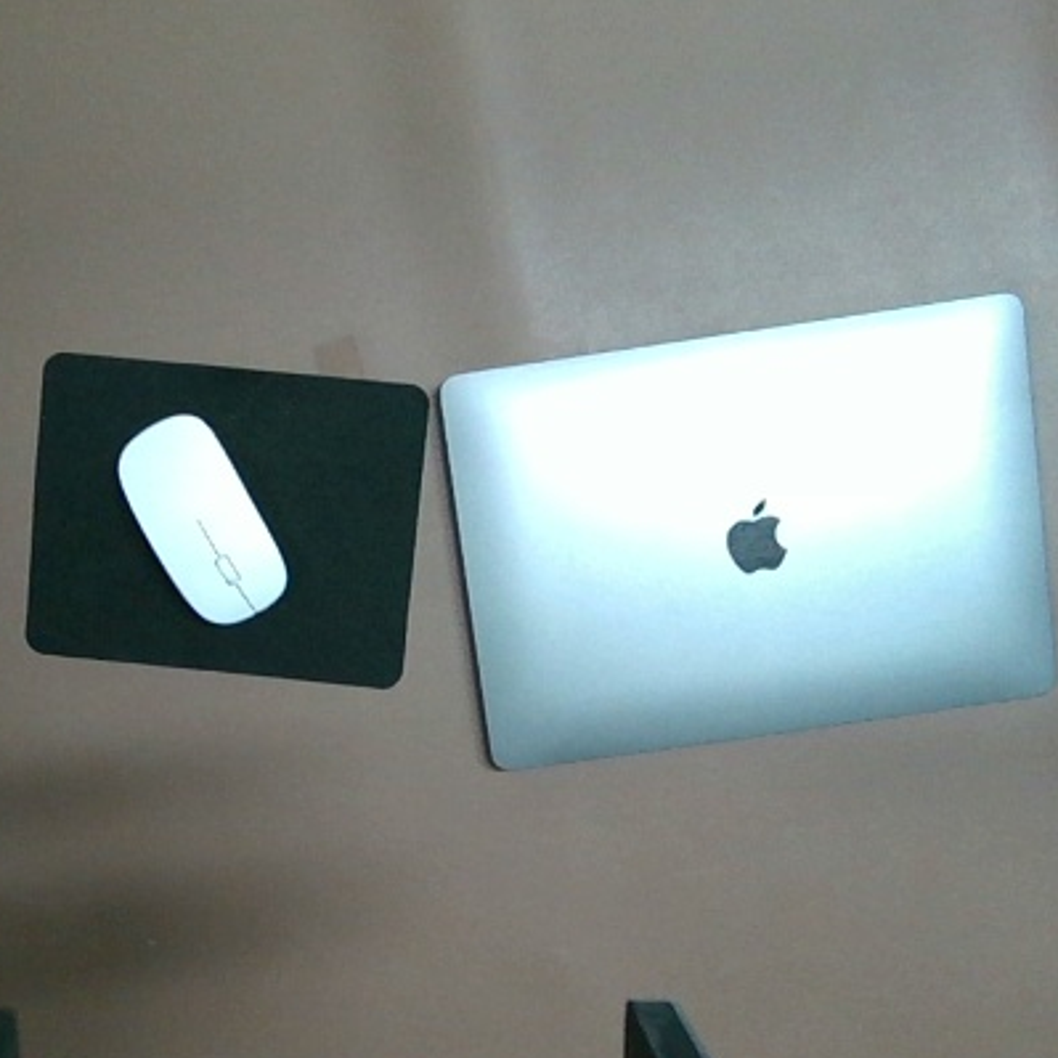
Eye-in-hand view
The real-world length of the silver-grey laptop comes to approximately 304 millimeters.
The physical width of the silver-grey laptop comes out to 208 millimeters.
